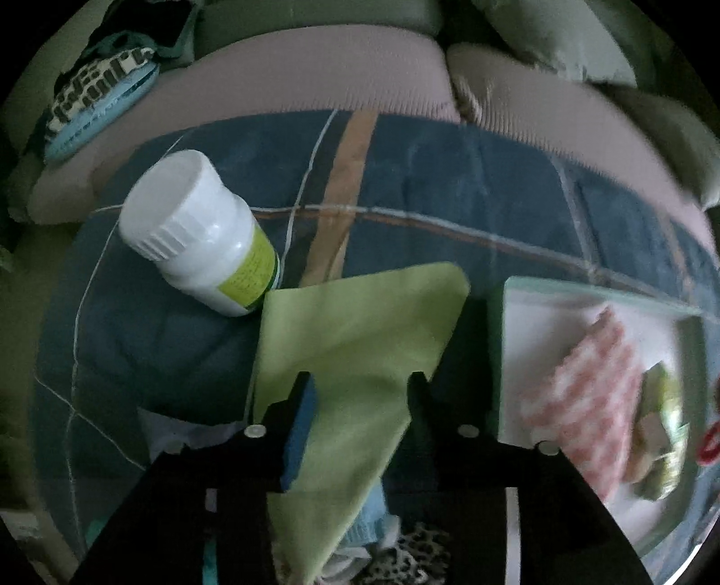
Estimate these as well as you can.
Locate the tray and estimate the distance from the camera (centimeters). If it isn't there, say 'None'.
column 513, row 324, 15.3 centimeters
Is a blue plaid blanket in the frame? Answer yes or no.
yes
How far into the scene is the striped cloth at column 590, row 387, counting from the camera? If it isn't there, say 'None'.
~11.1 centimeters
